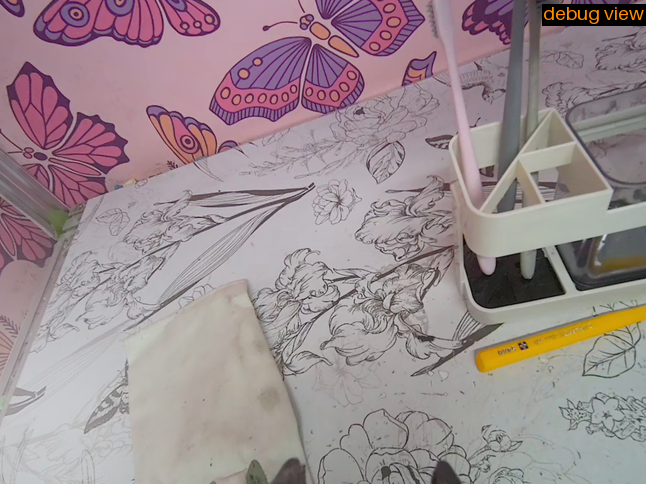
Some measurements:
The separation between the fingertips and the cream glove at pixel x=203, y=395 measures 24.4 centimetres.
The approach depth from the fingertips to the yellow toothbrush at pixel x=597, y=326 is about 15.3 centimetres.
